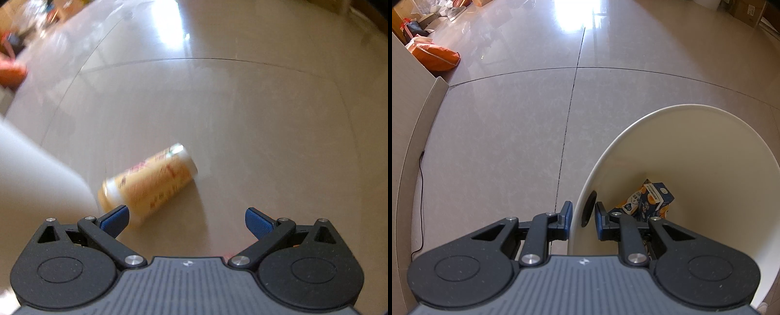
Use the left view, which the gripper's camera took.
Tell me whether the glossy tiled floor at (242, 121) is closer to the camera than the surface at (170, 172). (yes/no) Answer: No
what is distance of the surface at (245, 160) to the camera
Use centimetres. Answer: 28.8 cm
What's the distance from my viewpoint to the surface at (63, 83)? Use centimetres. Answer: 46.5 cm
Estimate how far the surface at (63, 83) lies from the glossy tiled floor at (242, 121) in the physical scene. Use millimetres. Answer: 570 mm
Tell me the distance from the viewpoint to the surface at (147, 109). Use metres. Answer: 0.354 m
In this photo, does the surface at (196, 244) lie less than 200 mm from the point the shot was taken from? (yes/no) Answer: No
